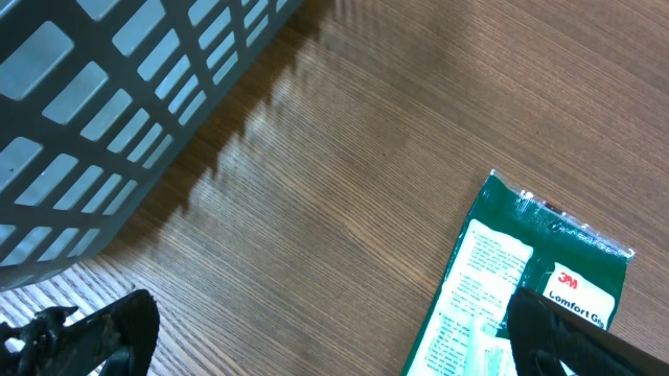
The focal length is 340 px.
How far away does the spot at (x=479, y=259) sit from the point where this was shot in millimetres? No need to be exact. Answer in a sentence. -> From the lens, the spot at (x=479, y=259) is about 260 millimetres away.
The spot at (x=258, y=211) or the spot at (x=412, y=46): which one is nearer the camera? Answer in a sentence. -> Between the spot at (x=258, y=211) and the spot at (x=412, y=46), the one closer to the camera is the spot at (x=258, y=211).
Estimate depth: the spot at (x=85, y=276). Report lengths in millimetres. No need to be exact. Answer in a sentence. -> As far as I can tell, the spot at (x=85, y=276) is 249 millimetres from the camera.
